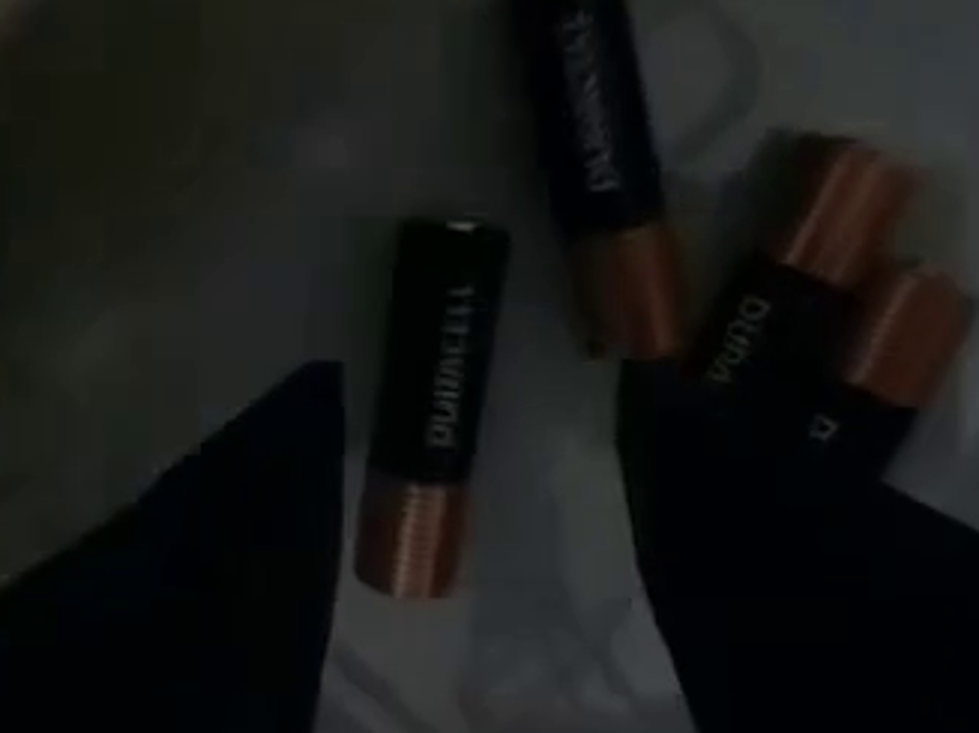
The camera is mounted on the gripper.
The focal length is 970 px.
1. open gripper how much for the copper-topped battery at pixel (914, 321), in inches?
0.5 inches
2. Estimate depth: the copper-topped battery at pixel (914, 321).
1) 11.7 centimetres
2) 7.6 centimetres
1
